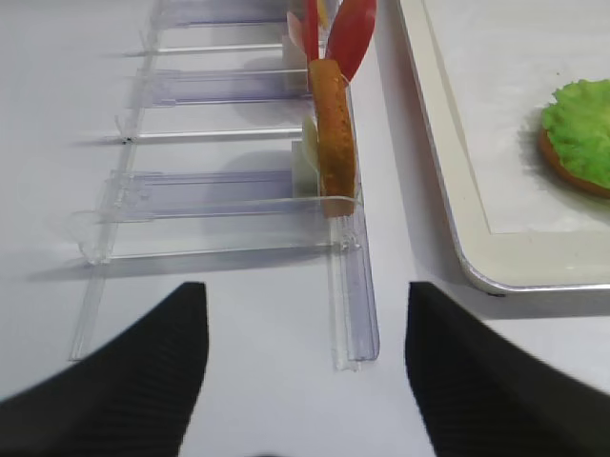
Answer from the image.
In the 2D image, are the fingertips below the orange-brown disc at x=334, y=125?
yes
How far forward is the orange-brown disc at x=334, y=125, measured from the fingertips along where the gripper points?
about 14.8 centimetres
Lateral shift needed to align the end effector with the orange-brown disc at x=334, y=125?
right: 1.5 centimetres
